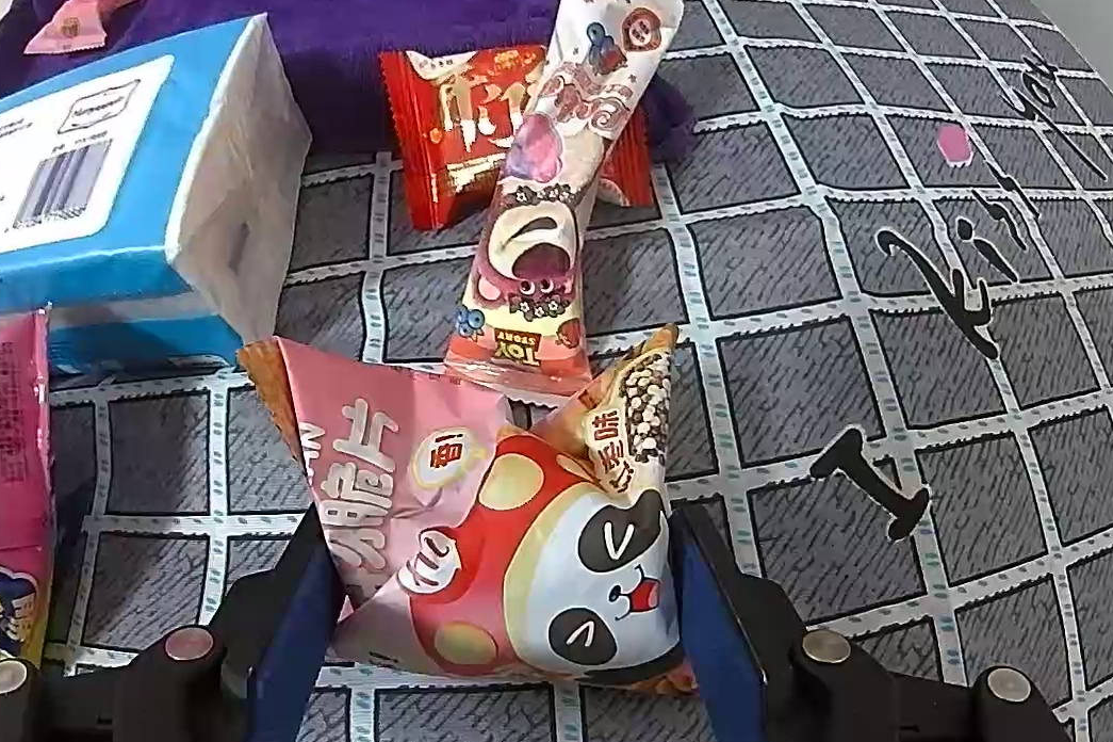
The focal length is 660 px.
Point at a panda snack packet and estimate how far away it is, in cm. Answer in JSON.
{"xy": [486, 545], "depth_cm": 9.5}
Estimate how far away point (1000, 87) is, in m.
0.200
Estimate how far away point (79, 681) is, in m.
0.066
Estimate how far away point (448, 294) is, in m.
0.176
